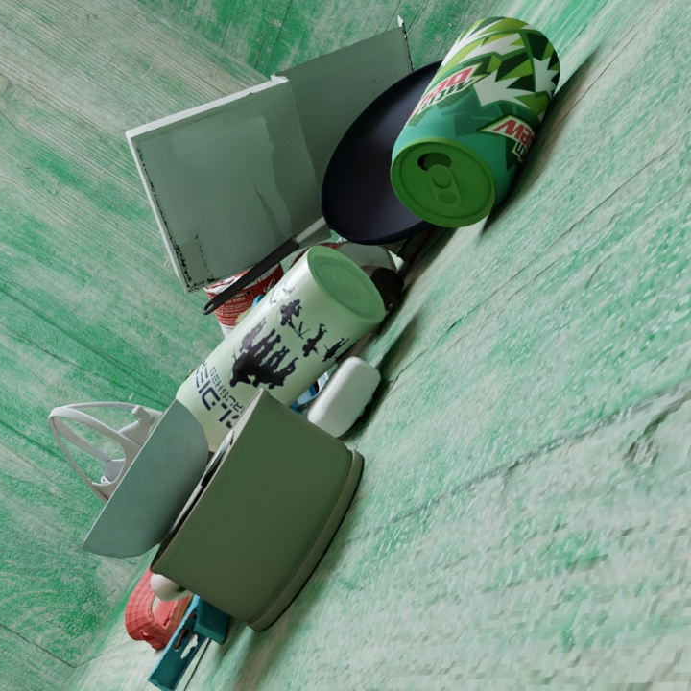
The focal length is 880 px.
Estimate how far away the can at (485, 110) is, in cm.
61.9
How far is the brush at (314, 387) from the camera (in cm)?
78.7
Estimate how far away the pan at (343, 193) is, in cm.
81.1
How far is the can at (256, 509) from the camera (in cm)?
53.4
